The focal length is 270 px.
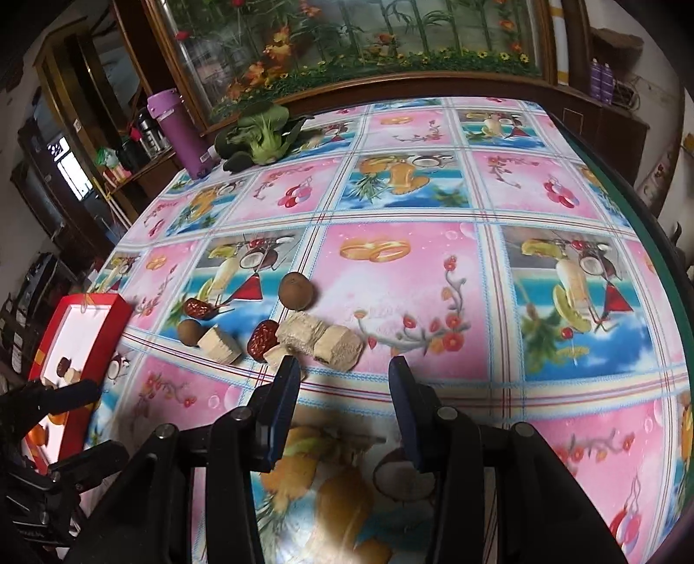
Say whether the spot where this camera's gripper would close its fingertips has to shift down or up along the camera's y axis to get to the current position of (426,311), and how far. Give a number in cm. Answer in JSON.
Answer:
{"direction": "up", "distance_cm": 2.6}

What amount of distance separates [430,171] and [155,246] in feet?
1.23

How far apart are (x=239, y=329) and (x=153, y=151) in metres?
1.82

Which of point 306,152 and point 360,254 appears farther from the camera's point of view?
point 306,152

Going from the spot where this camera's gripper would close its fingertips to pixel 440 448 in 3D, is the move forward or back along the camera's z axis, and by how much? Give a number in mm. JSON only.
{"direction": "back", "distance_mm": 63}

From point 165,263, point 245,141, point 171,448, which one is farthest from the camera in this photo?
point 245,141

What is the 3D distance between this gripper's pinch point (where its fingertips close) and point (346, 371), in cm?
1.5

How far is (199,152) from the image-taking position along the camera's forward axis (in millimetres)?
422

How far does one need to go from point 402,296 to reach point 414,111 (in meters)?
0.36

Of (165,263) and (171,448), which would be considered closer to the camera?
(171,448)

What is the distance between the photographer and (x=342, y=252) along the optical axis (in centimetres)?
20.1

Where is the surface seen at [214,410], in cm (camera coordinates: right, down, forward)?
(-8.3, 7.5, 14.5)

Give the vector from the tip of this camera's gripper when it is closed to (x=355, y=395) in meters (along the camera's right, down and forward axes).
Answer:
(0.005, 0.017, 0.004)

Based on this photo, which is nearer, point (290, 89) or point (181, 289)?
point (181, 289)

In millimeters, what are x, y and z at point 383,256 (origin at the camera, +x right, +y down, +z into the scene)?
(28, -27, 188)

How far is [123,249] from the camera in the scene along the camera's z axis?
1.146 feet

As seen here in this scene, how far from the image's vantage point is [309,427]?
12.8 centimetres

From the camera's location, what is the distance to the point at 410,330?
14.9 cm

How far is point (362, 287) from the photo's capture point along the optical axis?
0.578 feet

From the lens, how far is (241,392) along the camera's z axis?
149 mm

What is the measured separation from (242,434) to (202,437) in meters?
0.02

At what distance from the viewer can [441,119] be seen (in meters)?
0.32

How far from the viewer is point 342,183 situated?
10.45 inches

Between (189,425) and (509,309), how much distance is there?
8.52 inches

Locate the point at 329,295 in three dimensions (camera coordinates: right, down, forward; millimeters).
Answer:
(-9, 1, 179)

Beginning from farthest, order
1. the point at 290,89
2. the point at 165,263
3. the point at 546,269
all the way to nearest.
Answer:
the point at 290,89
the point at 165,263
the point at 546,269

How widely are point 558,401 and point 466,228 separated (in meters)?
0.14
